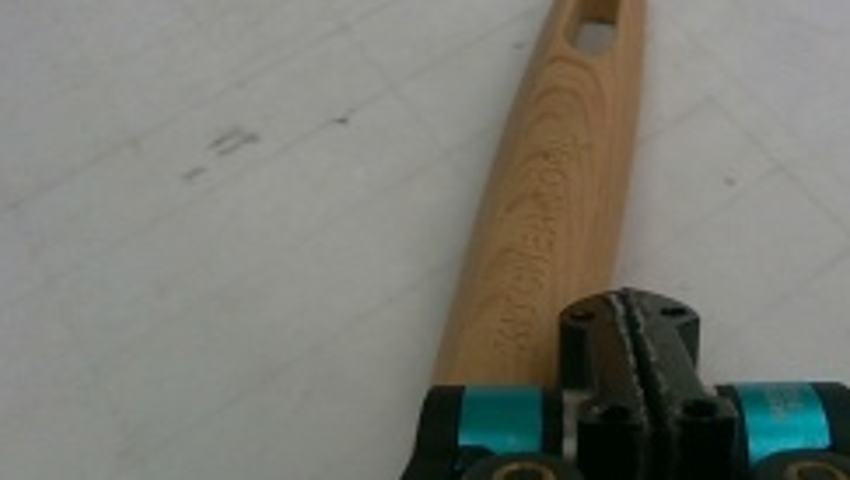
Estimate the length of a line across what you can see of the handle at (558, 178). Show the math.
Physical size ~ 2.1 cm
Endpoints: (495, 161), (623, 197)
Size in the image = sqrt((623 - 495)**2 + (197 - 161)**2) = 133 px
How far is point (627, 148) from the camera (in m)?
0.136
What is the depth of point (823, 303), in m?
0.129
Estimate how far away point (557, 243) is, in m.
0.104
